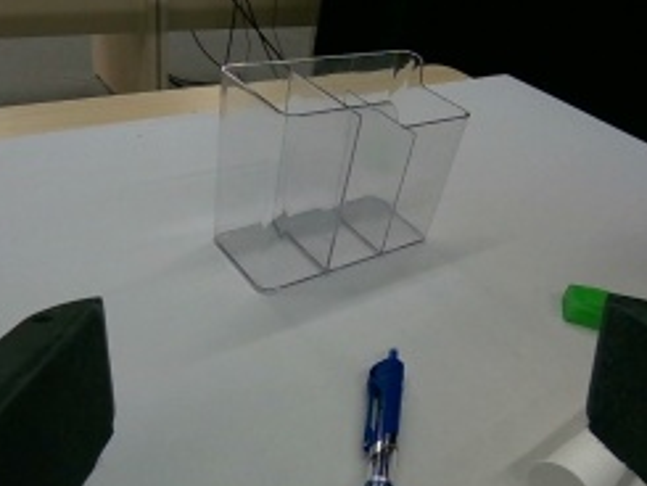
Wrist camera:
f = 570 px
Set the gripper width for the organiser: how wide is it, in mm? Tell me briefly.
131 millimeters, roughly.
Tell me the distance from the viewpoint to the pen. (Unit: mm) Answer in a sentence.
The camera is 221 millimeters from the pen.
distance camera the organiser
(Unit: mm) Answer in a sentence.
The depth is 274 millimeters.
